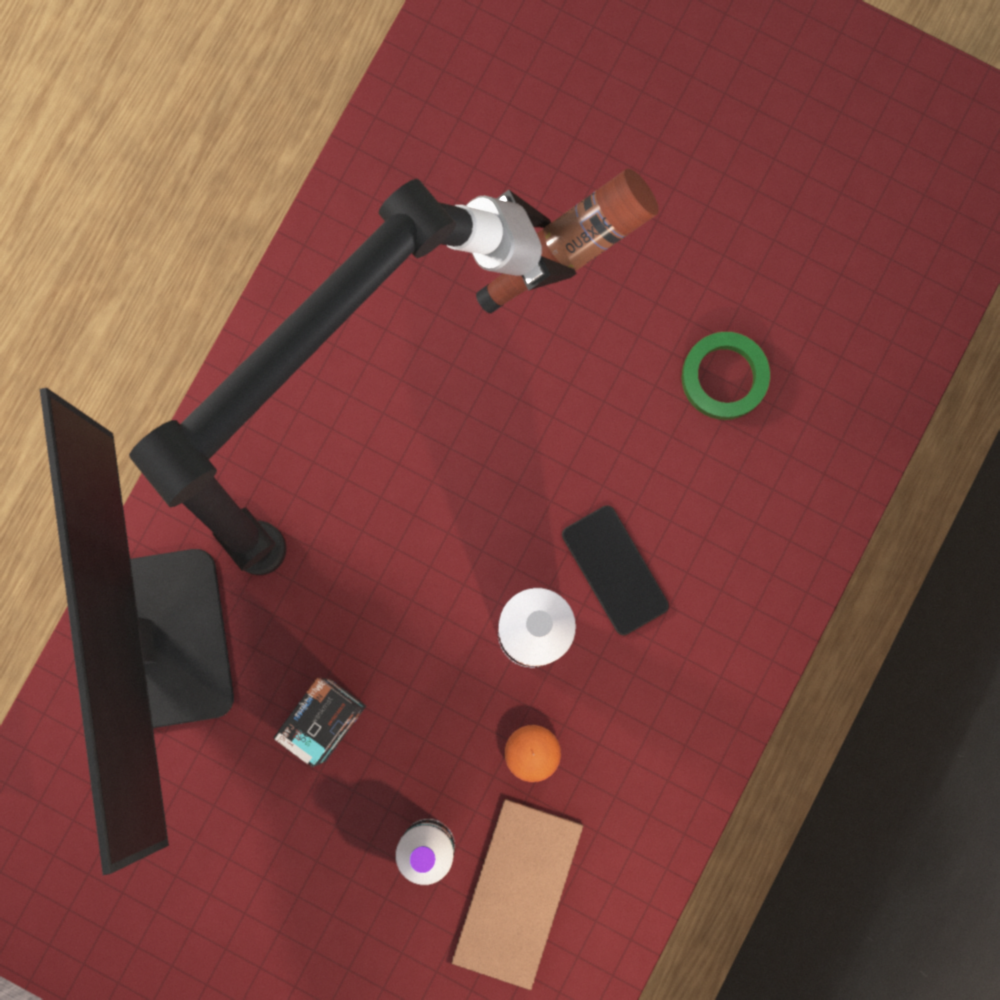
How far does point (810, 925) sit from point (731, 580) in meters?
0.697

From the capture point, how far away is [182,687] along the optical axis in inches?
84.16

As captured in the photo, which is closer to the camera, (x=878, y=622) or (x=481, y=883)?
(x=481, y=883)

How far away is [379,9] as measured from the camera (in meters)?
3.137

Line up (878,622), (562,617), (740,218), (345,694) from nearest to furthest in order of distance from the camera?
(562,617) → (345,694) → (740,218) → (878,622)

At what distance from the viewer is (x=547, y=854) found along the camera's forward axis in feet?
6.910

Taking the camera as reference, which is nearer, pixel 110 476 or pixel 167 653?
pixel 110 476

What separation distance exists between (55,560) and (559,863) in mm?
1312

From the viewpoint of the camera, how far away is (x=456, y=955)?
2091 millimetres

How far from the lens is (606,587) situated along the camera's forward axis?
2.158m

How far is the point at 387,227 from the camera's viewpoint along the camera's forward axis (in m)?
1.602

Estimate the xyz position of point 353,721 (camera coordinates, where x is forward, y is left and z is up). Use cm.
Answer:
(210.9, 18.5, -28.0)

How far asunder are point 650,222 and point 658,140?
113 millimetres

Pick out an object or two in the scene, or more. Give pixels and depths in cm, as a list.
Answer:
- bottle [536, 627]: 184.9 cm

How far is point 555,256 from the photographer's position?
1851 mm

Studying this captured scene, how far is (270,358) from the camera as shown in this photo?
59.44 inches

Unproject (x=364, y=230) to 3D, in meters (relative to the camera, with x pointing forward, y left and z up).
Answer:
(2.217, 0.180, 0.358)

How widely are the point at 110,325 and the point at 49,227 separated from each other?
0.219 meters
